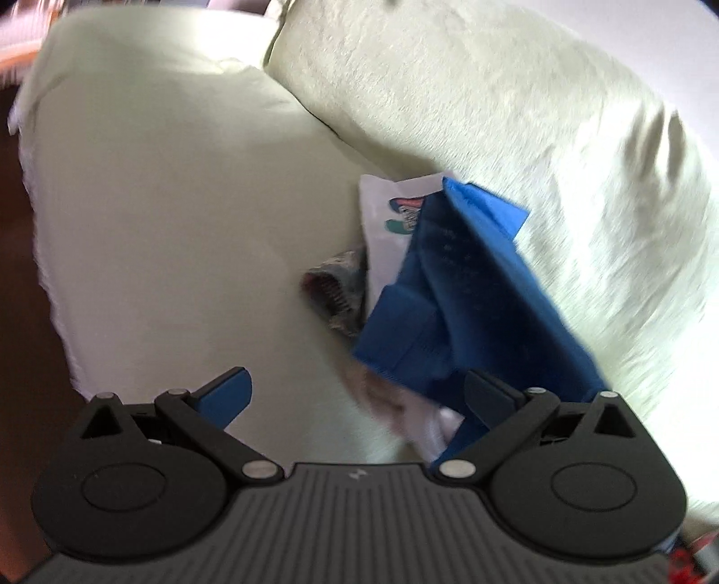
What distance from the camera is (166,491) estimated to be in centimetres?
4.7

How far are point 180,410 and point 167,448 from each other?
0.02 m

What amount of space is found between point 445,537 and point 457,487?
15mm

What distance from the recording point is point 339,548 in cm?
4.1

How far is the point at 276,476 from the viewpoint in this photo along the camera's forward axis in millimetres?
58

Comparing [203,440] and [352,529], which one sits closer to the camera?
[352,529]

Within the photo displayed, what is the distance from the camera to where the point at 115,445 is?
0.06 m

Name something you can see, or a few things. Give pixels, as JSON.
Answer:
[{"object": "blue shopping bag", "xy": [472, 292]}]

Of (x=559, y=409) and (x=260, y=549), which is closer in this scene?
(x=260, y=549)

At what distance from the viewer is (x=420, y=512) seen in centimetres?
4.9

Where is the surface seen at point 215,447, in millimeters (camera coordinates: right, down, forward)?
(-34, 34, 66)

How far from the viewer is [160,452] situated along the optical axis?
58 mm

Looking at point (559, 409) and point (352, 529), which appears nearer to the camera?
point (352, 529)

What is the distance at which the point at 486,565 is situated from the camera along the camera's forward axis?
0.04m

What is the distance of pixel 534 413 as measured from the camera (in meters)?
0.08

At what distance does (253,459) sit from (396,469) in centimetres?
3.0

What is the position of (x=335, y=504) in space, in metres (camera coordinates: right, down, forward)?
(-0.005, 0.037, 0.052)

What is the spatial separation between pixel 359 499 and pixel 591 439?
0.06 meters
